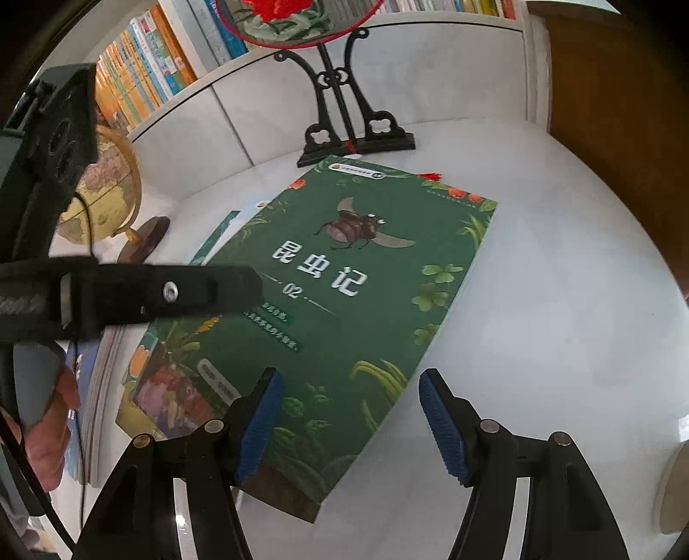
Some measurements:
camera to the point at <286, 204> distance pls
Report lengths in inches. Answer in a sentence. Measured from the camera, the point at <286, 204> is 7.9 in away.
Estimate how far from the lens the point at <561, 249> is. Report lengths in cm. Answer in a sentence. Seen from the camera, the point at <561, 249> lies at a depth of 15.2 cm.
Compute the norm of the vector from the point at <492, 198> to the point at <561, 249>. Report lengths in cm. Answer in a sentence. The direct distance between the point at <492, 198> and the point at <561, 249> works out to 7.7 cm.
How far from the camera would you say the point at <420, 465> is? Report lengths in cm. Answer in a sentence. The z-distance from the camera to the point at <420, 465> is 11.0 cm.
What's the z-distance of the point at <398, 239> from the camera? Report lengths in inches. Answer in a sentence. The point at <398, 239> lies at roughly 6.3 in from the camera.
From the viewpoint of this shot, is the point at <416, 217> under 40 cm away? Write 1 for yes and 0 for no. 1
